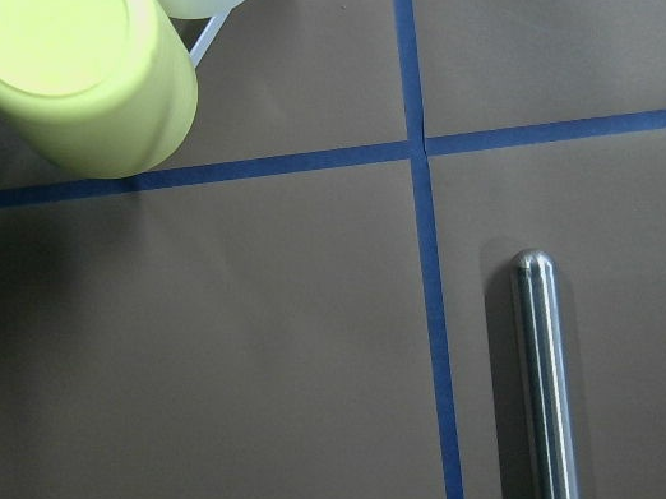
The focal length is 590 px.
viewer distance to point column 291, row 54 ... 0.32 m
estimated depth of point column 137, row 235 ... 0.33 m
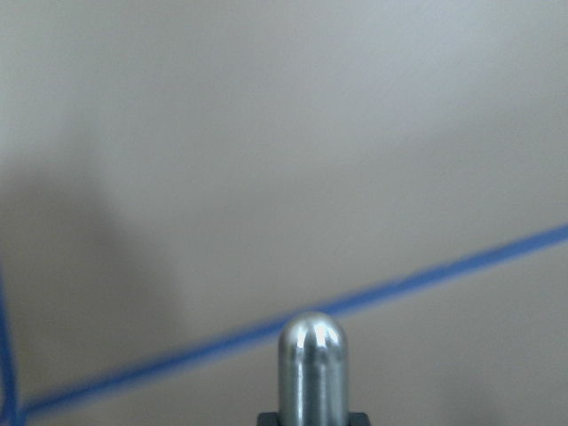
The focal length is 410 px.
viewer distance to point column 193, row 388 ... 0.24 m
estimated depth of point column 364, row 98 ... 0.27 m
